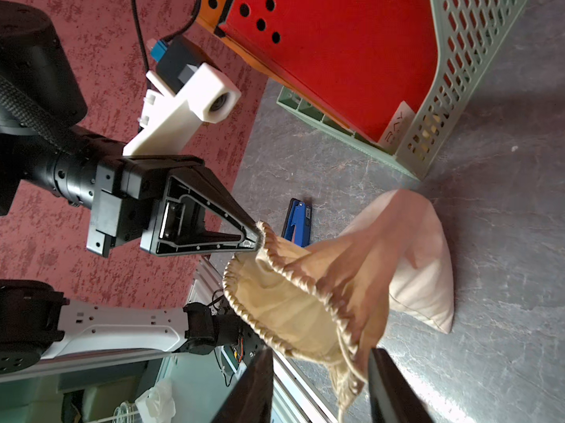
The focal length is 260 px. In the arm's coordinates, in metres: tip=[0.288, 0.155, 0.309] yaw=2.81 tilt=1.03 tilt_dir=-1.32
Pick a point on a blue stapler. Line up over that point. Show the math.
Blue stapler: pixel (296, 230)
Going straight down, the gripper lands at: (494, 331)
Offset right in the image ≈ -0.302 m
Offset up in the image ≈ 0.161 m
Image right, in the arm's axes = (cos(yaw), sin(yaw)) = (cos(2.81), sin(2.81)) = (-0.946, 0.326)
Image up, in the arm's axes = (-sin(yaw), cos(yaw)) = (-0.326, -0.946)
Move = offset right × image right + offset up × image up = -0.302 × (-0.946, 0.326) + 0.161 × (-0.326, -0.946) = (0.233, -0.251) m
New position = tip + move = (0.288, 0.155) + (0.233, -0.251) = (0.521, -0.096) m
Length of the move = √(0.233² + (-0.251)²) = 0.342 m
Lined up before the move (within 0.02 m)? 0.342 ≥ 0.02, so no
